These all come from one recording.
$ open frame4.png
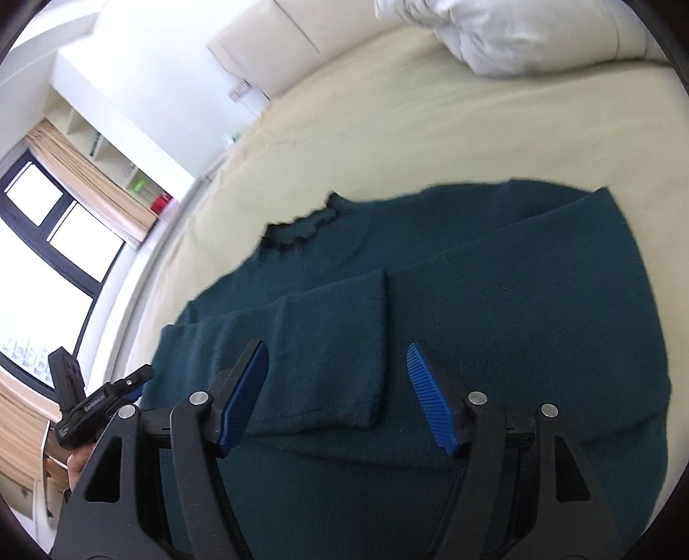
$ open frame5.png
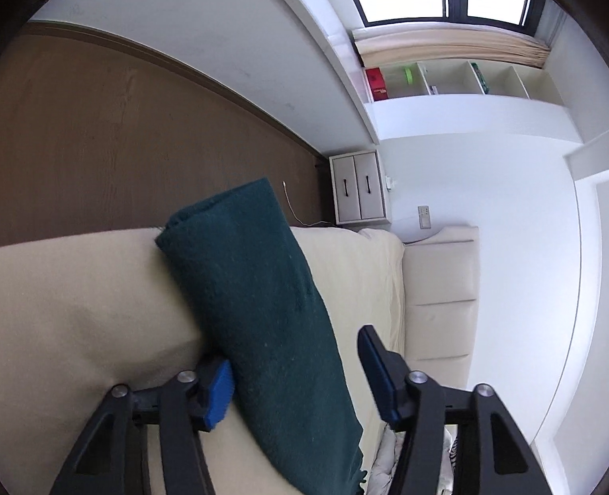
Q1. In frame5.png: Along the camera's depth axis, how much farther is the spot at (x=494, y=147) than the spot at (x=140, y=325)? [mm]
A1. 1154

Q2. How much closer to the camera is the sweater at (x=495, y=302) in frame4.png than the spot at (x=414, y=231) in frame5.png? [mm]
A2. 1575

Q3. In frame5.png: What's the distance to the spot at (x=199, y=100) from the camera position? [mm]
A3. 707

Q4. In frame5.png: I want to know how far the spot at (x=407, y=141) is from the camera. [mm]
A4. 1403

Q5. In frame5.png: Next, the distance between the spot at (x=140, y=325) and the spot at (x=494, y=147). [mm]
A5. 1971

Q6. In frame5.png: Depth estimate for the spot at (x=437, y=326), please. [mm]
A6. 1458

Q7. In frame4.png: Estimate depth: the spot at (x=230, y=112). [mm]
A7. 1466

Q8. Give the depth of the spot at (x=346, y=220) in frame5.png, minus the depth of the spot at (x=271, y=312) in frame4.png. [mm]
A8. 1362

